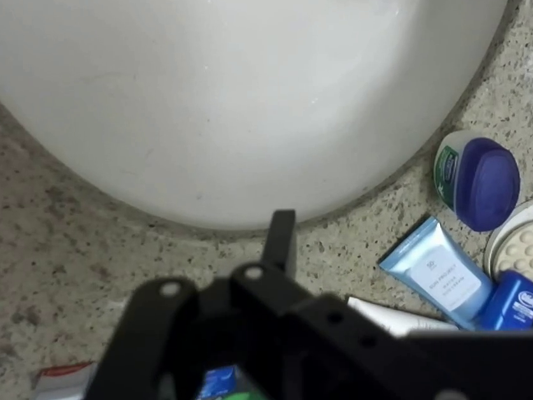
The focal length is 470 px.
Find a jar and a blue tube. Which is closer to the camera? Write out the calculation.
Jar: pixel (486, 184), depth ≈ 27.2 cm
Blue tube: pixel (443, 271), depth ≈ 33.9 cm
Compare the depths: 27.2 < 33.9
Closer to the camera: jar
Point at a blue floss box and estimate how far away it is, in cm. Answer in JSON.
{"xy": [513, 301], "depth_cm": 34.2}
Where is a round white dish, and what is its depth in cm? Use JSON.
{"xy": [526, 242], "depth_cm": 34.7}
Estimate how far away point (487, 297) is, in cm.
35.1
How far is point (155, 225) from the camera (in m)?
0.30
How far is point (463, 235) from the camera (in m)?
0.35
